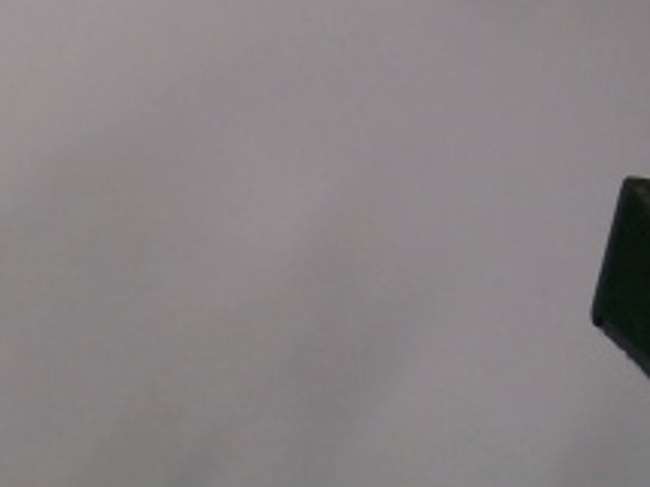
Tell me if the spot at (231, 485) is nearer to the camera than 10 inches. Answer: yes
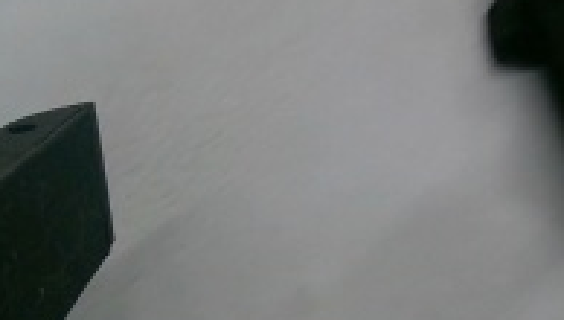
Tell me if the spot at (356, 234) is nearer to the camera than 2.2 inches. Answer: no
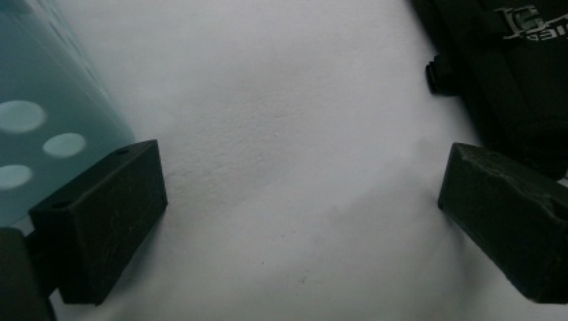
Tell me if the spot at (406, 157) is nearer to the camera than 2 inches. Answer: no
